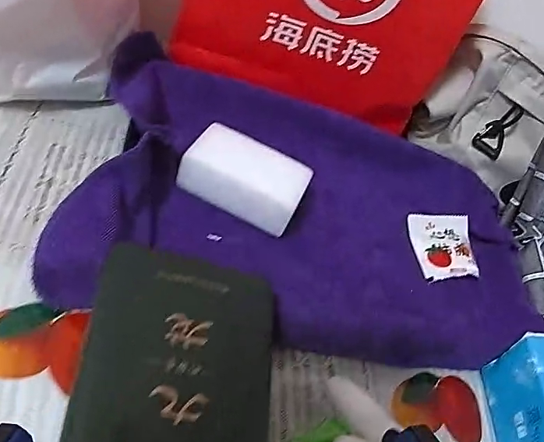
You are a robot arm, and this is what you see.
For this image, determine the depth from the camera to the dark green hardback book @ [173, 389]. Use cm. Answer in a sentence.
The dark green hardback book @ [173, 389] has a depth from the camera of 16.6 cm.

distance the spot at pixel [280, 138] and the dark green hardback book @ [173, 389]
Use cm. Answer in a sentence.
A straight line from the spot at pixel [280, 138] to the dark green hardback book @ [173, 389] would be 26.9 cm long.

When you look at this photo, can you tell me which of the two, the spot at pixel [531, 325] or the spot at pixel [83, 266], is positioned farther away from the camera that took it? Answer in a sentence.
Of the spot at pixel [531, 325] and the spot at pixel [83, 266], the more remote from the camera is the spot at pixel [531, 325].

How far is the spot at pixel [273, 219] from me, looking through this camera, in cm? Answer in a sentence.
The depth of the spot at pixel [273, 219] is 31.1 cm.

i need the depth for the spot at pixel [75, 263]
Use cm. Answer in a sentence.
The image puts the spot at pixel [75, 263] at a depth of 22.0 cm.

